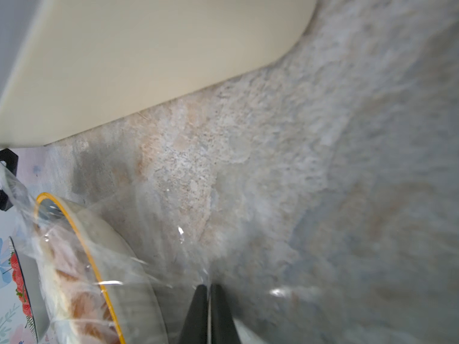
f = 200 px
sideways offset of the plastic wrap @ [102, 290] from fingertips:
5.8 centimetres to the left
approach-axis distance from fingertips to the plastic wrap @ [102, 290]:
0.7 centimetres
